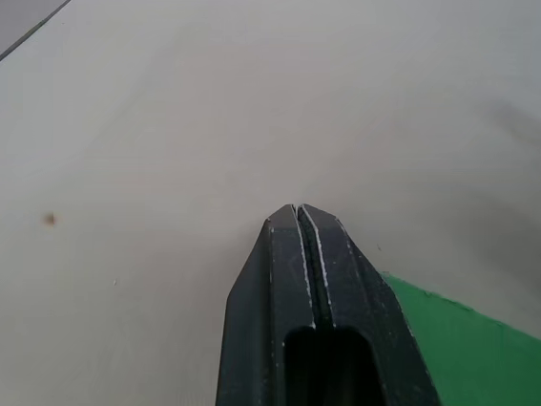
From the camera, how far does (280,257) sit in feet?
0.224

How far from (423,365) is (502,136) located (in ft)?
0.299

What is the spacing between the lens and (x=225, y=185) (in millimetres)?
114

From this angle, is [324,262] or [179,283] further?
[179,283]

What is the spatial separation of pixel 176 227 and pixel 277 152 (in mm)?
39

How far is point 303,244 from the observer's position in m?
0.072

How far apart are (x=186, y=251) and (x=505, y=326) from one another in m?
0.080

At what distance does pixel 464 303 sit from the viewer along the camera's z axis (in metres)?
0.089

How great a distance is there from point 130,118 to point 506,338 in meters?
0.127

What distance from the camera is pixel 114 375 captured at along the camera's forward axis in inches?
3.42

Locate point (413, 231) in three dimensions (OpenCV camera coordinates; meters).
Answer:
(0.039, 0.008, 0.102)

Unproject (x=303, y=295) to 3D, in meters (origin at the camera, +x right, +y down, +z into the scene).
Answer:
(0.006, 0.015, 0.063)

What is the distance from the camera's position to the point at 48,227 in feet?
0.362

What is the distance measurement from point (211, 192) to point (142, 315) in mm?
39

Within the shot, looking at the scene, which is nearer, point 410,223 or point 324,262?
point 324,262

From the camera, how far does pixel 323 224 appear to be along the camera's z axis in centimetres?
7.7

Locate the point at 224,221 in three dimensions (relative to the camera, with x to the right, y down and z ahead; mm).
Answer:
(-13, 5, 107)

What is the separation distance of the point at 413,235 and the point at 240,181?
52mm

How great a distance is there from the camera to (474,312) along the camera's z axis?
0.289 feet

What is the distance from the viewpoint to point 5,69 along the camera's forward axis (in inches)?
6.06
